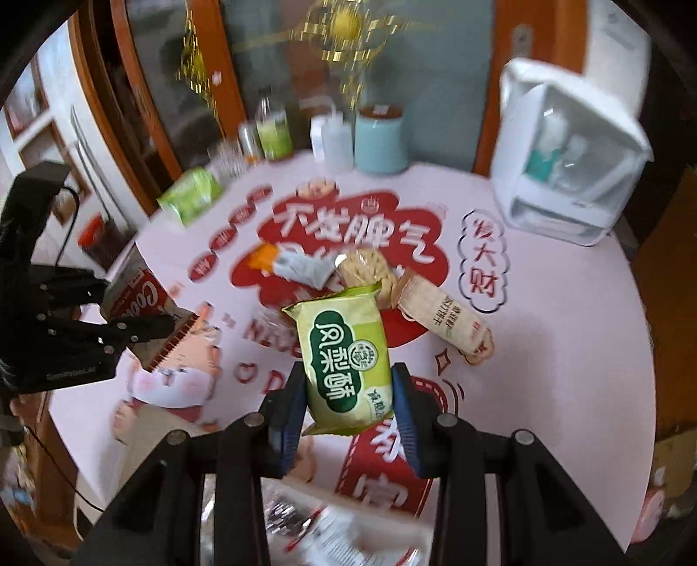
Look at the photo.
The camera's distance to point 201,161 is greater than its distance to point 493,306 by 45.7 cm.
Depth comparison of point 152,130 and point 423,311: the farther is point 152,130.
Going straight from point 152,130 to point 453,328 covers 115.6 cm.
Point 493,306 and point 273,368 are 29.3 cm apart.
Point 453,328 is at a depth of 28.8 cm.
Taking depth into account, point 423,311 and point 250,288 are 24.0 cm apart.
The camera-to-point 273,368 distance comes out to 30.0 cm.
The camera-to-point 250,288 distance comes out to 36.7 cm.
